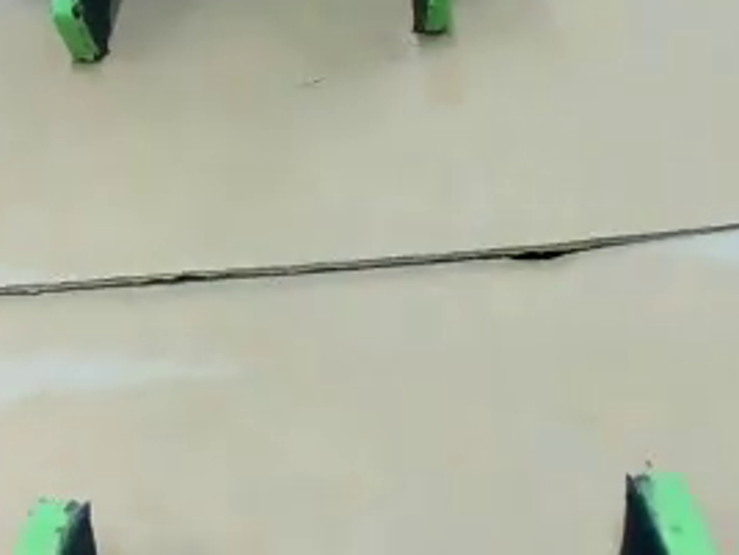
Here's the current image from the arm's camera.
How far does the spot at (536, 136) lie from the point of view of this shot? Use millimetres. Approx. 225 millimetres
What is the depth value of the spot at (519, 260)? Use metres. Approx. 0.201 metres
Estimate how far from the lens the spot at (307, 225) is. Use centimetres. Approx. 20.9 centimetres
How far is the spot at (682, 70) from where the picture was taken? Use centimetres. Approx. 23.8 centimetres
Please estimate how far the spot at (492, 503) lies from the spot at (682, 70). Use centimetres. Approx. 13.0 centimetres
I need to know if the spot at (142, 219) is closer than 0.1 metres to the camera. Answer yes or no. No
